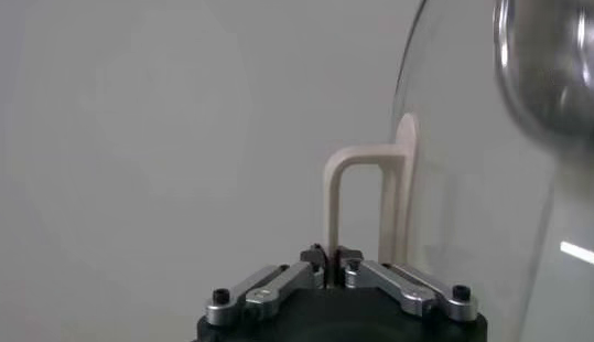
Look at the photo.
Q: Checking: how far is point column 354, row 31 from point column 88, row 61?
A. 39.1 cm
B. 27.5 cm
A: A
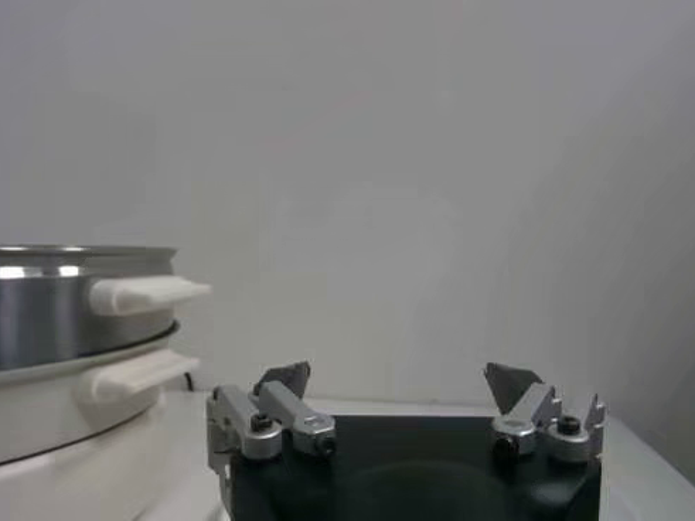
Q: Checking: how far is the steamer at column 19, row 319 from point column 605, row 140?
A. 67.9 cm
B. 33.8 cm
A: A
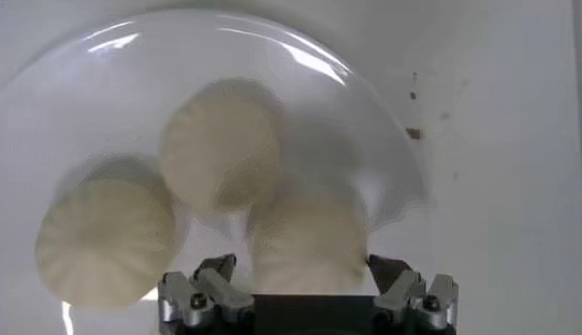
Q: Checking: how far is the plate at column 46, row 119 from point column 455, row 83?
A. 14.5 cm
B. 60.5 cm
C. 29.6 cm
D. 7.1 cm
A: C
